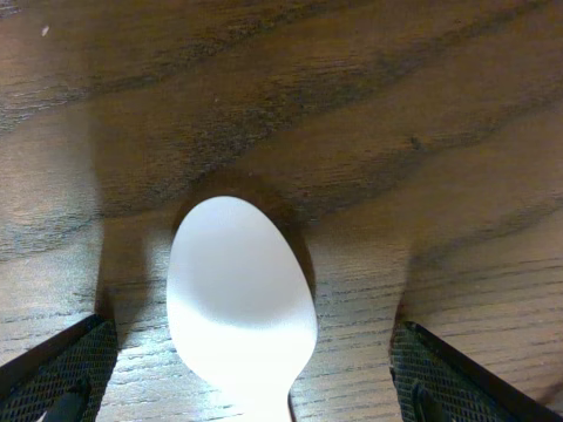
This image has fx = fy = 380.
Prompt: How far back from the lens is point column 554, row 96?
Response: The distance between the lens and point column 554, row 96 is 3.1 in.

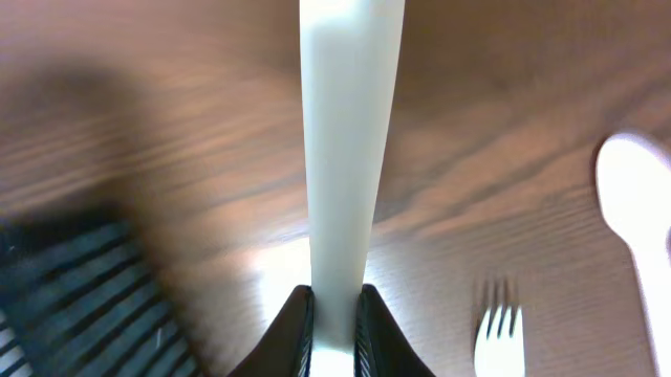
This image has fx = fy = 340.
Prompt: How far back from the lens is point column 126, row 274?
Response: The distance between the lens and point column 126, row 274 is 7.4 in.

